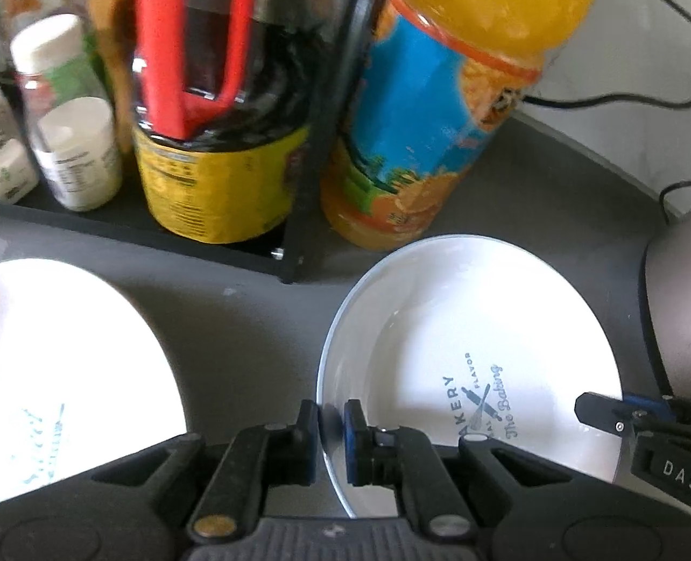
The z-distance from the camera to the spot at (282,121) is 173 millimetres.
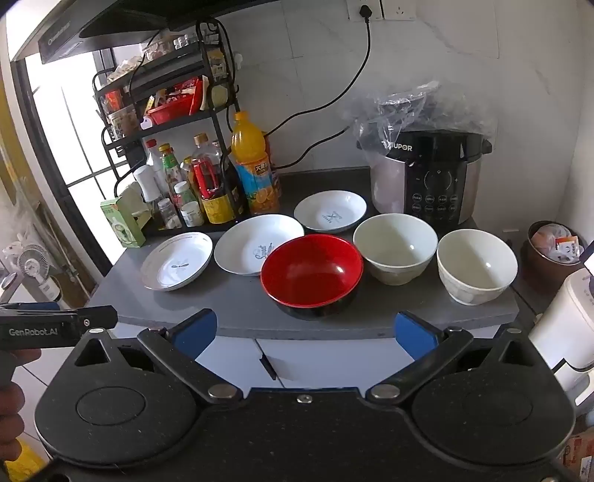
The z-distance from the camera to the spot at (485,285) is 443 millimetres.
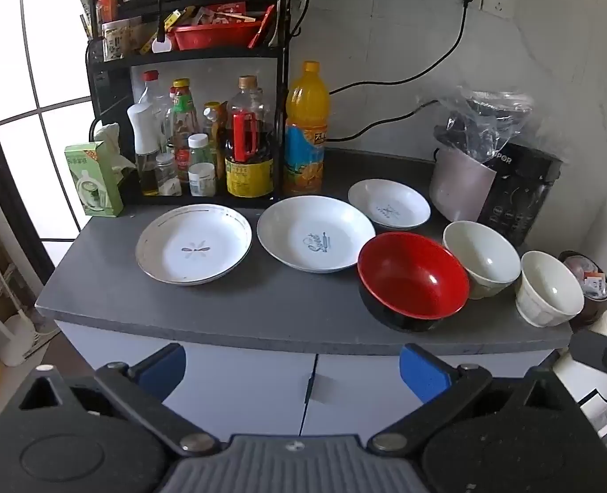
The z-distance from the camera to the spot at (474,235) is 571 millimetres.
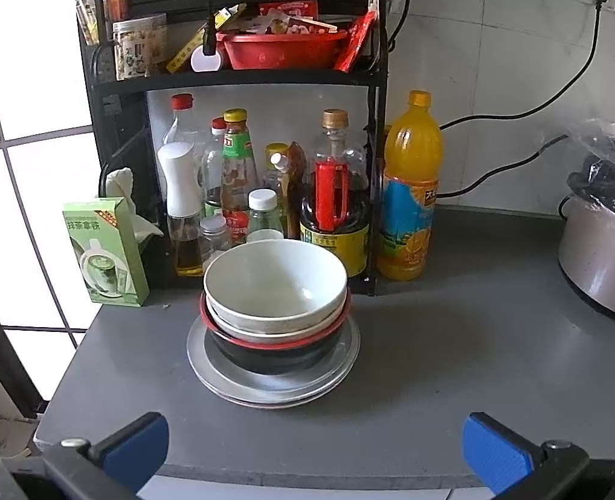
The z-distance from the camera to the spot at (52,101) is 772 millimetres.
